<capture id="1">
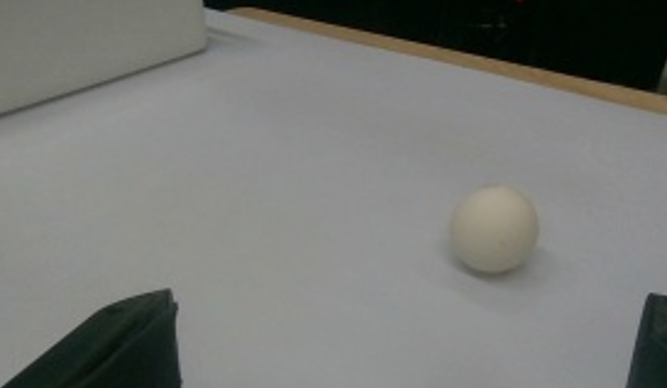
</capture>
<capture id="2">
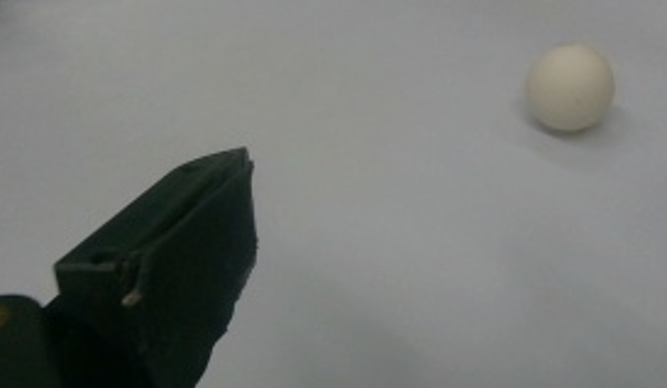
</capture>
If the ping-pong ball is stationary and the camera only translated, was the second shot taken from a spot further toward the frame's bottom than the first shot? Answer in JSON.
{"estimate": "yes"}

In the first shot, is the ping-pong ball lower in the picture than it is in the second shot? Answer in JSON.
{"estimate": "yes"}

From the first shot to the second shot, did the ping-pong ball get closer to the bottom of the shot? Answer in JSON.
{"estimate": "no"}

